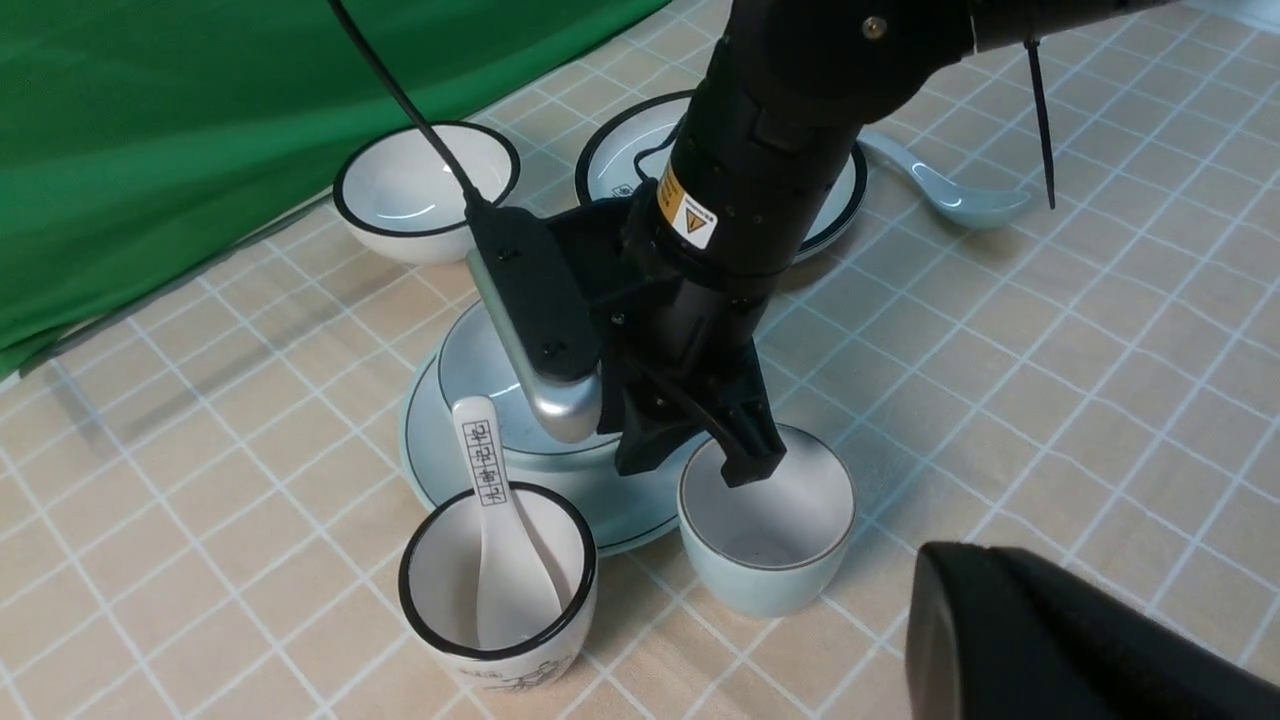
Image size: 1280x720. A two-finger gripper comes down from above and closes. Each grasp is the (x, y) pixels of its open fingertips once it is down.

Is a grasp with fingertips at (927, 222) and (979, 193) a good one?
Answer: Yes

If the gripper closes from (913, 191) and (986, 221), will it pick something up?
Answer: No

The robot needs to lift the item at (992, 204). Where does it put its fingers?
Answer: [[904, 220], [952, 168]]

